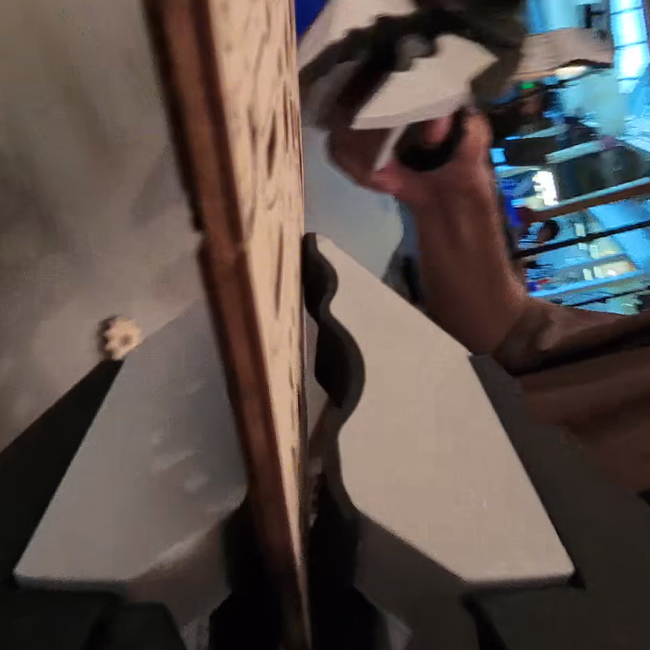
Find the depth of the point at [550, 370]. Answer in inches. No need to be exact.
about 17 in
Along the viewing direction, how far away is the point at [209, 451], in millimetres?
about 79 mm
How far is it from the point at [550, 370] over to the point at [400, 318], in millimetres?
about 347 mm
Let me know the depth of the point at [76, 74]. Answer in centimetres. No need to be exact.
about 22 cm
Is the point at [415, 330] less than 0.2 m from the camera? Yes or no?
yes
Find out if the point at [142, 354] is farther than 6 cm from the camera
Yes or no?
yes
